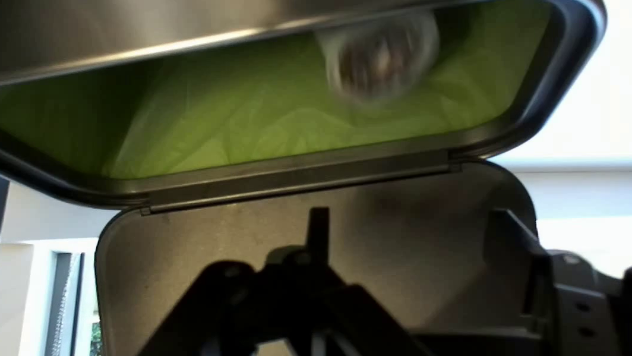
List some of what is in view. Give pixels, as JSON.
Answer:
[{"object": "small white container", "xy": [385, 56]}]

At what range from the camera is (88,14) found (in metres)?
0.144

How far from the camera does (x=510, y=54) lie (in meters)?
0.173

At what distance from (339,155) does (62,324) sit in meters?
0.783

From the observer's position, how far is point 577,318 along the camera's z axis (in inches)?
3.51

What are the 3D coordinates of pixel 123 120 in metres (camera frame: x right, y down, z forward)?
(-0.106, -0.032, 0.243)

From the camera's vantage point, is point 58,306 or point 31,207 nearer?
point 31,207

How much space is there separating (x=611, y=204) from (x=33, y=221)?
105.3 cm

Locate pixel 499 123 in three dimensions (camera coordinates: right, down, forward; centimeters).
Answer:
(8.9, -2.6, 20.9)

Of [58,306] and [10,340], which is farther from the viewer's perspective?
[58,306]

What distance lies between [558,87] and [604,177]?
34.21 inches

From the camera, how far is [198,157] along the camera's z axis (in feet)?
0.788

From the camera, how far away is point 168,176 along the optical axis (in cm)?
24.1

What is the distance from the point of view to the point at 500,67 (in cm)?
18.4

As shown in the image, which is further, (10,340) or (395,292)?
(10,340)

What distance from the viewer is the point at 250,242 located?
229mm

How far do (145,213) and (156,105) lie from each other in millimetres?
60

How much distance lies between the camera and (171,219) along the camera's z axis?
0.780ft
